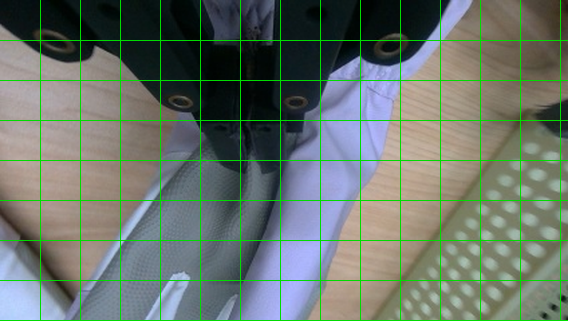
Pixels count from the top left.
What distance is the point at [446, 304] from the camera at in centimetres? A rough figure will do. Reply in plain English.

Measured from the camera, the point at [446, 304] is 25 cm away.

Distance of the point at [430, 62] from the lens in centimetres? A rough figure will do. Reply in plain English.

The camera is separated from the point at [430, 62] by 19 cm.

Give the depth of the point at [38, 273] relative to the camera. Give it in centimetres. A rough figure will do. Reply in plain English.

The z-distance from the camera to the point at [38, 273] is 18 cm.

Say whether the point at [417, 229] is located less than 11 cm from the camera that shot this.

Nope.

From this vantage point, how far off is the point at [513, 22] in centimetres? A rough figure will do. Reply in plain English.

Along the camera's viewing axis, the point at [513, 22] is 19 cm out.

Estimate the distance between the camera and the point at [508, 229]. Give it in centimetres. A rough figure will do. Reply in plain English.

The point at [508, 229] lies at roughly 22 cm from the camera.

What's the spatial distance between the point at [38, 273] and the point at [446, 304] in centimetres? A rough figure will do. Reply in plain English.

Taking depth into account, the point at [38, 273] and the point at [446, 304] are 30 cm apart.

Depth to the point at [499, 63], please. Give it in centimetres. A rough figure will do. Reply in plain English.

From the viewpoint of this photo, the point at [499, 63] is 21 cm away.

